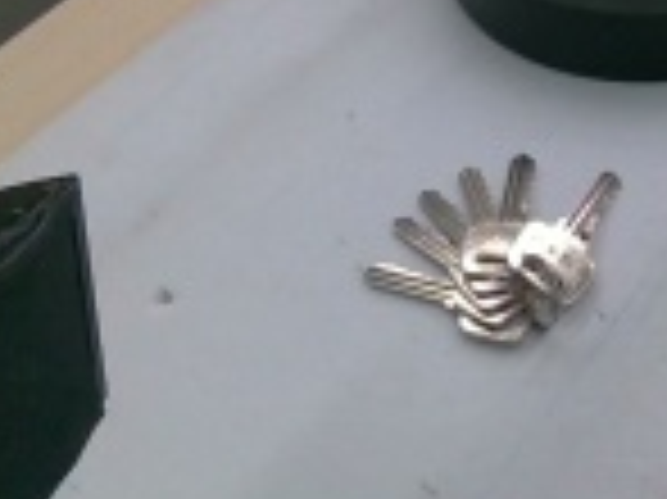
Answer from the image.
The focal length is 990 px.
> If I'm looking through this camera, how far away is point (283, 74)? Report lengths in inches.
13.7
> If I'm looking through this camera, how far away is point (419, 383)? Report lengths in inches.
10.5
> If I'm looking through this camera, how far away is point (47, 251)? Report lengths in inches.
3.3
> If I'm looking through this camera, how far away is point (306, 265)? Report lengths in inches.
11.7
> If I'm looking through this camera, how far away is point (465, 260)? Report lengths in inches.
11.2
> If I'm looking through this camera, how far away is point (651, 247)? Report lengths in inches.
10.7
